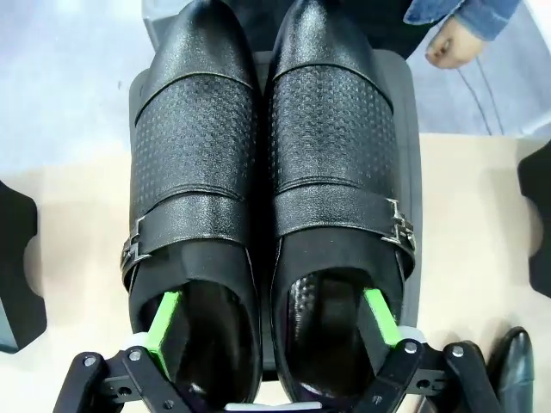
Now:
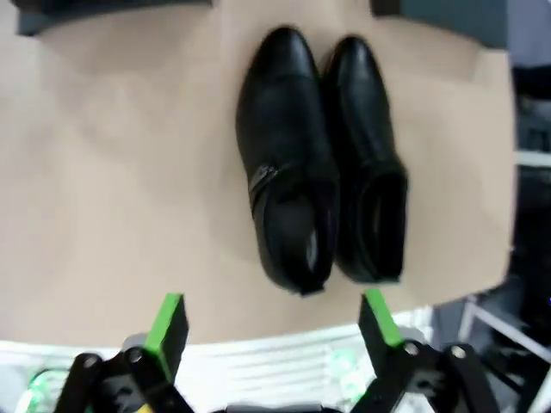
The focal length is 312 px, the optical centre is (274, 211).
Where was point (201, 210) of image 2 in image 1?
out of view
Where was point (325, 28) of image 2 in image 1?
[493, 314]
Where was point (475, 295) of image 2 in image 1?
out of view
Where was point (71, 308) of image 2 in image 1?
out of view
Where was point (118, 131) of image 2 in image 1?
out of view
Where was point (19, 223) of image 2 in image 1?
out of view
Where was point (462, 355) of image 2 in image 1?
on the gripper
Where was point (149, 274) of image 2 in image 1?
out of view
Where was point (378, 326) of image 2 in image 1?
on the gripper
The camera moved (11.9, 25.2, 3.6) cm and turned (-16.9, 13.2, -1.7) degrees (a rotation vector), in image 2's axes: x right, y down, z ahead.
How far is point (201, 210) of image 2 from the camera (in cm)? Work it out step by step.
Match in image 1: out of view, so can't triangulate
Depth ≈ 33.4 cm
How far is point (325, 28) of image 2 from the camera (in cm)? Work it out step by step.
Match in image 1: (493, 314)
Lens distortion: too large to triangulate
Depth ≈ 33.1 cm
